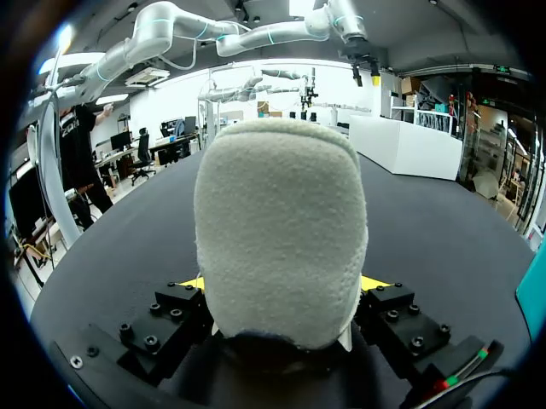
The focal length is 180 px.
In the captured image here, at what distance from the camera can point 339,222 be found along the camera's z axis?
5.5 centimetres

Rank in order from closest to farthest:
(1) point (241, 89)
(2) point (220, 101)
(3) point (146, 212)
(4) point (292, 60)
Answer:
1. (3) point (146, 212)
2. (1) point (241, 89)
3. (2) point (220, 101)
4. (4) point (292, 60)

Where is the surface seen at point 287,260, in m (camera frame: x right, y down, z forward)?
(0.000, 0.016, 0.055)

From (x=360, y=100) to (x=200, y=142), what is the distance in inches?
161.83

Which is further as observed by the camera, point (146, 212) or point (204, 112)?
point (204, 112)

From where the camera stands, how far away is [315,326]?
5.7 cm

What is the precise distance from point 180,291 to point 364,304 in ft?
0.308

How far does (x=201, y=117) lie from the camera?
1.871m

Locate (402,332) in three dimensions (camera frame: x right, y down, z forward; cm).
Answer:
(4.4, 4.7, 4.5)

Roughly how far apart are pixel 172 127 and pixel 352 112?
4.436m

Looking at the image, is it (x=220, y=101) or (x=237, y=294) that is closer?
(x=237, y=294)

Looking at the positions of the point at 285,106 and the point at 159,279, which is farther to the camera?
the point at 285,106

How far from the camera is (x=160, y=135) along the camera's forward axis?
381.2cm

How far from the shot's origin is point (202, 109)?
1.712 m

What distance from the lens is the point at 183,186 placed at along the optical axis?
33.7 centimetres

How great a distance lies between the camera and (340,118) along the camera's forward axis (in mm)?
3538

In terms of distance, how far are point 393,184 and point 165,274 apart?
42.2 centimetres

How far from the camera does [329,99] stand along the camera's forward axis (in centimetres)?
383.7

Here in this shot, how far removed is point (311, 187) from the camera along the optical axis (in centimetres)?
5.3

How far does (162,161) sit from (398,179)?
4.607m

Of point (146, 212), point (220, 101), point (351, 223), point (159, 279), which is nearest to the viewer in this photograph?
point (351, 223)

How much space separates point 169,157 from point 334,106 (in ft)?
12.811

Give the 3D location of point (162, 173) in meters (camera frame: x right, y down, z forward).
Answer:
(-0.372, -0.110, 0.441)
